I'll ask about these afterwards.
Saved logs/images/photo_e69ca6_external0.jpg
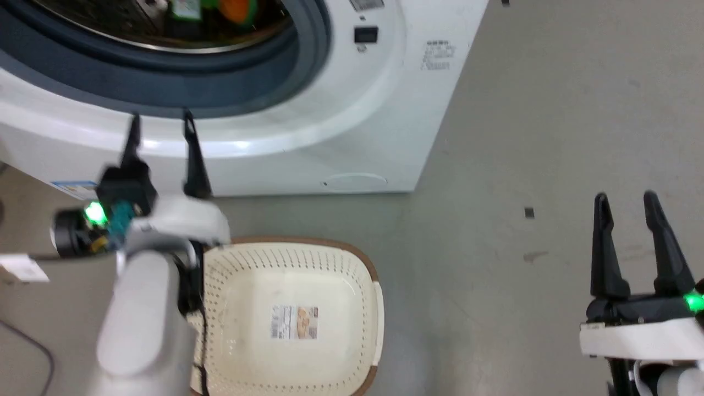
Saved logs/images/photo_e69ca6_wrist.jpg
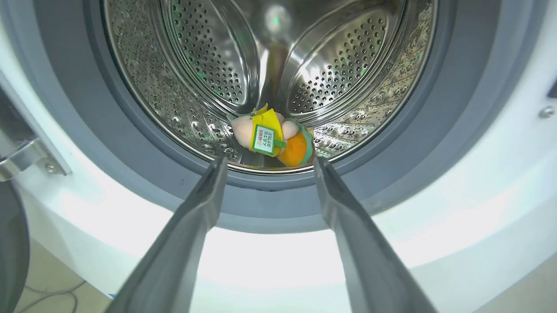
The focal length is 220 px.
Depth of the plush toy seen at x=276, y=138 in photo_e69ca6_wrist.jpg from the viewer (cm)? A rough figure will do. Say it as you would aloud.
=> forty centimetres
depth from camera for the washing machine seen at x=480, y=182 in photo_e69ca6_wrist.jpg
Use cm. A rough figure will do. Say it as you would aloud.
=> nineteen centimetres
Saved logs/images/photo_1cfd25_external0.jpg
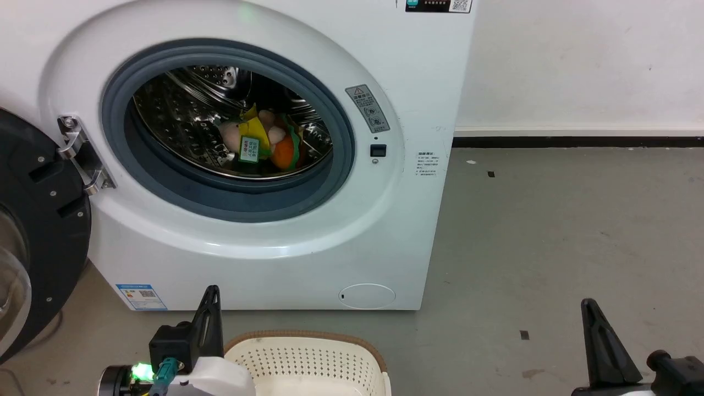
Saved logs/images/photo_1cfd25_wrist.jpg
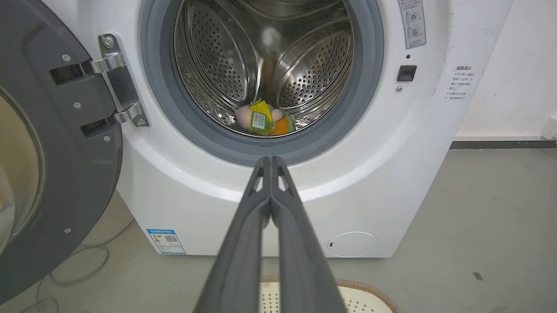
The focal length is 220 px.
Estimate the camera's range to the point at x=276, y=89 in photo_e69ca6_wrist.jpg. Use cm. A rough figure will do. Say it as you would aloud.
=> fifty-two centimetres
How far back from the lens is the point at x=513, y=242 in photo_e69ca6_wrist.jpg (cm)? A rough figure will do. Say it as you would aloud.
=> twenty-one centimetres
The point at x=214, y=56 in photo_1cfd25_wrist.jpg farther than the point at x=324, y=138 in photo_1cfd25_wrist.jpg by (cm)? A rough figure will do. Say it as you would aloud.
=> twenty-five centimetres
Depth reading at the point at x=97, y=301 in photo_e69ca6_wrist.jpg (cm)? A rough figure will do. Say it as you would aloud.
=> forty-eight centimetres
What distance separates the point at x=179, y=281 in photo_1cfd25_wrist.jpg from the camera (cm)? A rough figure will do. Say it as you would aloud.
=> fifty-five centimetres
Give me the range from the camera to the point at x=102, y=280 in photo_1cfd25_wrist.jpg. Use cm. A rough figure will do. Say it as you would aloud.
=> fifty-five centimetres
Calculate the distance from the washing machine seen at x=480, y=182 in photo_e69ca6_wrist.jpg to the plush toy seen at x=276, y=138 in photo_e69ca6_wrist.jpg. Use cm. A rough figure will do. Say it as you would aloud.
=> twenty-eight centimetres
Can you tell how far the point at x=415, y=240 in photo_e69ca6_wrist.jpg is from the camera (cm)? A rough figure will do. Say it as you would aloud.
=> twenty-four centimetres
